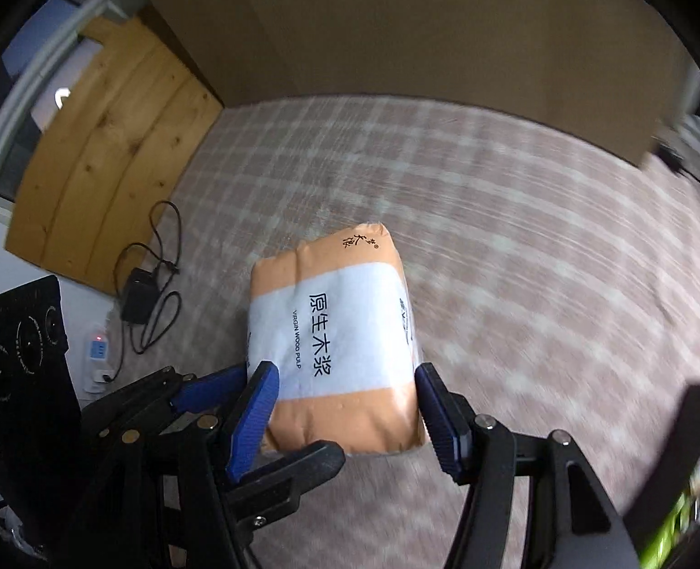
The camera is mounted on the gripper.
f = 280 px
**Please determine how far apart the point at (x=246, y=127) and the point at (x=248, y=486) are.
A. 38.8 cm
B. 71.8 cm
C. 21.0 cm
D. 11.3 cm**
A

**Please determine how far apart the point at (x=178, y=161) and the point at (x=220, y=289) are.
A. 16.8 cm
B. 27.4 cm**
B

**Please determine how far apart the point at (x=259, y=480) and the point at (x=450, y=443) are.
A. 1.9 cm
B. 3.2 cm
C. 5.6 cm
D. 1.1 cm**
C

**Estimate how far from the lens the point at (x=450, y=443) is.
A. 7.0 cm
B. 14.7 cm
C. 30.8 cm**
A

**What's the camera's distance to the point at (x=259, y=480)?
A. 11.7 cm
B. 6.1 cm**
B

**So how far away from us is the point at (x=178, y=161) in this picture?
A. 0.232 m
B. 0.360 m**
B

